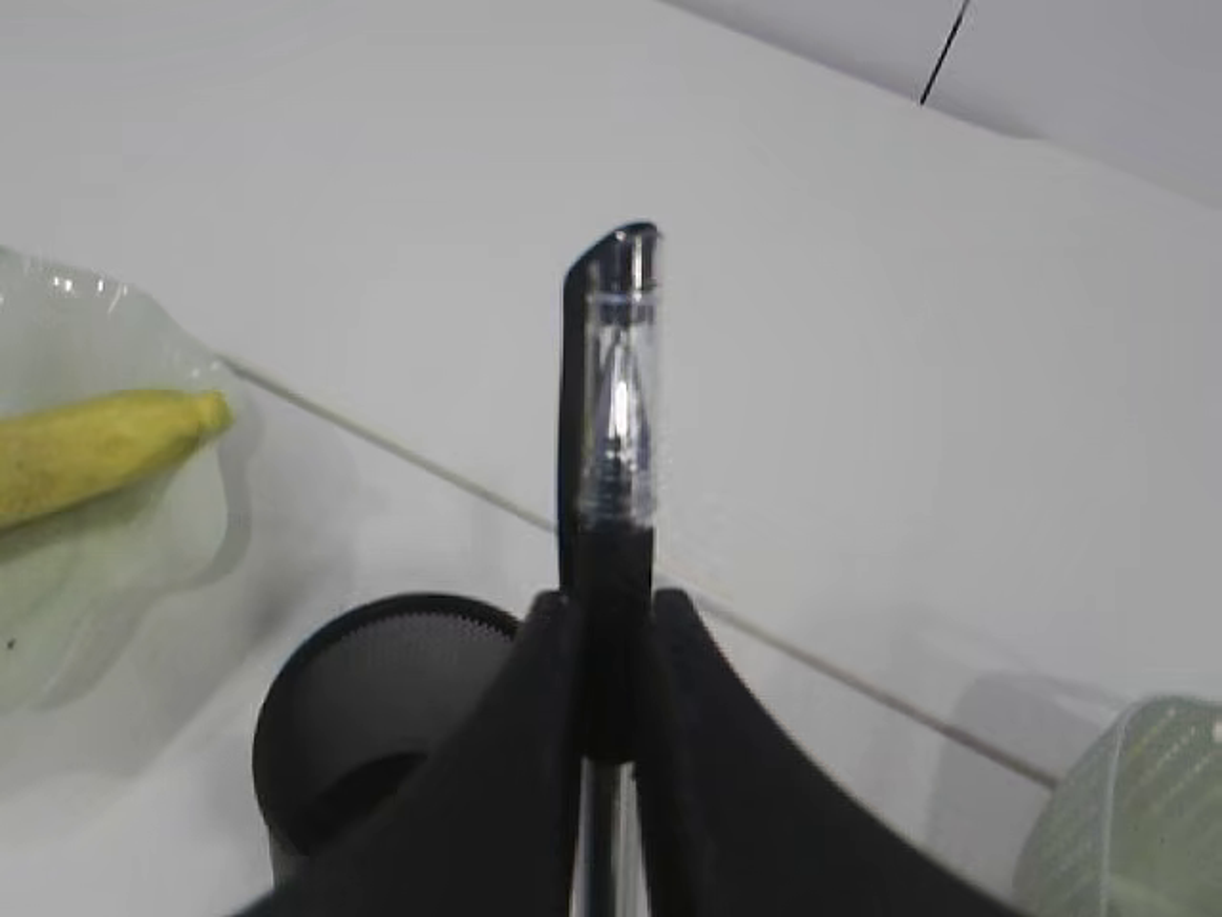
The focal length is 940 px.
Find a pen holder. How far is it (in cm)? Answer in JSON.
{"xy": [380, 736], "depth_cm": 30.2}
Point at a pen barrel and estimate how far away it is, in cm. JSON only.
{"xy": [615, 411], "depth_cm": 10.9}
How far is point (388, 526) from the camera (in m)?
0.41
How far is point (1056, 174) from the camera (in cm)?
75.8
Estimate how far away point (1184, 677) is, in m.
0.43
